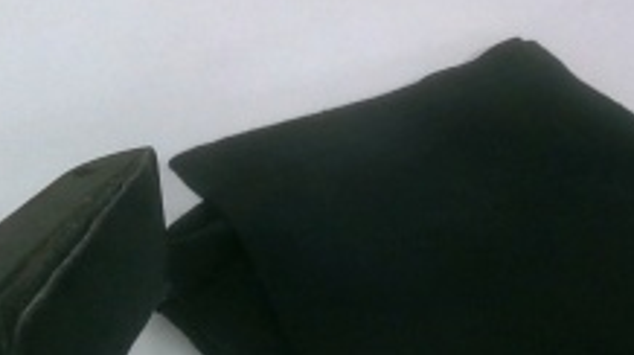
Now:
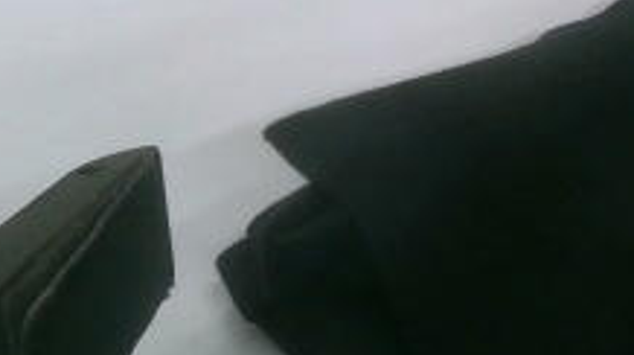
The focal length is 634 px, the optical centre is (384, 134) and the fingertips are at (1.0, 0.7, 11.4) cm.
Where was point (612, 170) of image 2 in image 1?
[462, 187]
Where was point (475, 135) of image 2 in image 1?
[345, 161]
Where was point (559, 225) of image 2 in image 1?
[414, 230]
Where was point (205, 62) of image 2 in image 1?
[127, 109]
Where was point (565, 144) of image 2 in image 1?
[423, 167]
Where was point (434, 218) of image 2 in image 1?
[307, 227]
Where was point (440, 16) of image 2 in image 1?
[335, 65]
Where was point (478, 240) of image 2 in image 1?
[344, 243]
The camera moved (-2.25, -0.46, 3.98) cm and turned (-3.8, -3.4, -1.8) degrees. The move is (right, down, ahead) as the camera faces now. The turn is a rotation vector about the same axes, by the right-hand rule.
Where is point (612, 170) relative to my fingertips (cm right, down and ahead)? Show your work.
Match in image 1: (462, 187)
Lens distortion: small
Corrected for the turn = (462, 187) rotated by (3.8, 3.4, 1.8) degrees = (499, 148)
Parallax in x = 499 - 612 = -113 px
Pixels from centre = 499 - 384 = 115 px
Depth = (focal length * move right - pixels from centre * move ahead) / parallax = (634 * (-2.25) - 115 * 3.98) / (-113) = (-1426.5 - 457.7) / (-113) = -1884.2 / (-113) = 16.7 cm
Right of the camera = (x - centre x) * depth / focal length = (612 - 384) * 16.7 / 634 = 6.0 cm
Down from the camera = (y - centre y) * depth / focal length = (170 - 134) * 16.7 / 634 = 0.9 cm
From the fingertips = (right, down, depth) - fingertips = (6.0, 0.9, 16.7) - (1.0, 0.7, 11.4) = (5.0, 0.2, 5.3) cm
Between the fingers? no
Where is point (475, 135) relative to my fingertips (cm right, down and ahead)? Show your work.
Match in image 1: (345, 161)
Lens distortion: small
Corrected for the turn = (345, 161) rotated by (3.8, 3.4, 1.8) degrees = (383, 118)
Parallax in x = 383 - 475 = -92 px
Pixels from centre = 383 - 384 = -1 px
Depth = (focal length * move right - pixels from centre * move ahead) / parallax = (634 * (-2.25) - (-1) * 3.98) / (-92) = (-1426.5 - (-3.98)) / (-92) = -1422.52 / (-92) = 15.5 cm
Right of the camera = (x - centre x) * depth / focal length = (475 - 384) * 15.5 / 634 = 2.2 cm
Down from the camera = (y - centre y) * depth / focal length = (135 - 134) * 15.5 / 634 = 0.0 cm
From the fingertips = (right, down, depth) - fingertips = (2.2, 0.0, 15.5) - (1.0, 0.7, 11.4) = (1.2, -0.7, 4.1) cm
Between the fingers? no
